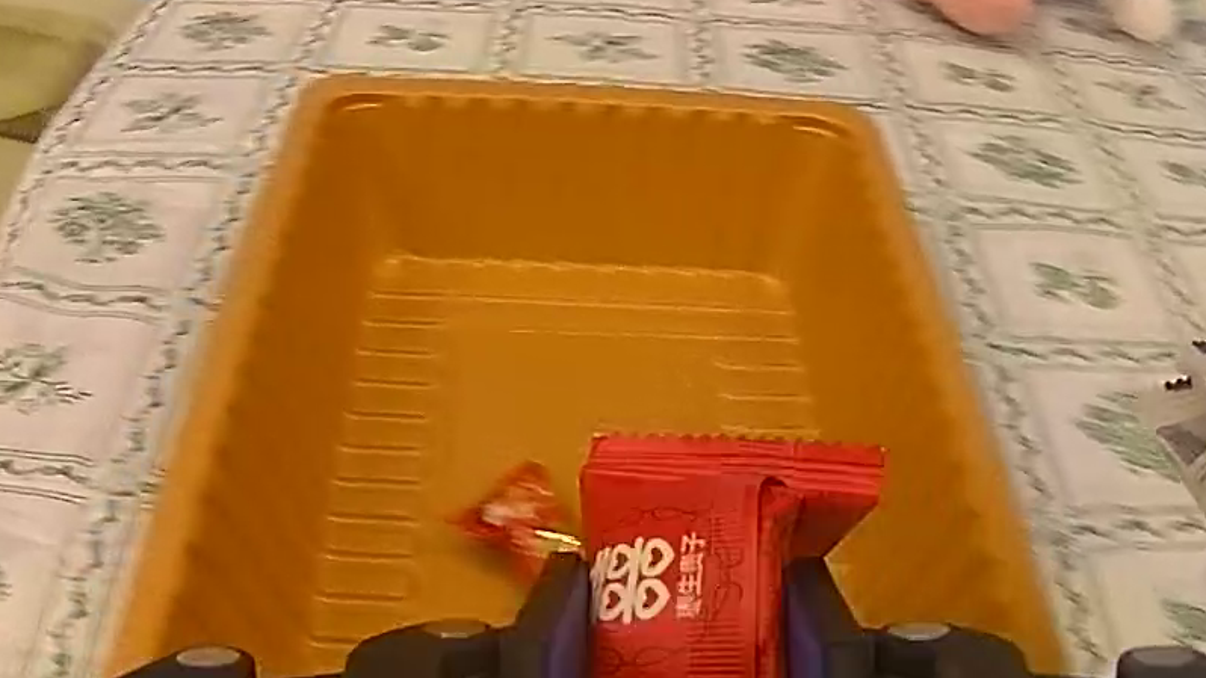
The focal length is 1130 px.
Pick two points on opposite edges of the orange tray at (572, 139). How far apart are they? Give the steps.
Real size: about 21.2 cm
Edges: (201, 376), (967, 372)
Apparent size = sqrt((967 - 201)^2 + (376 - 372)^2) = 766 px
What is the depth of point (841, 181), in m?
0.41
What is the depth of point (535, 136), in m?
0.41
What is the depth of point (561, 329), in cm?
40.6
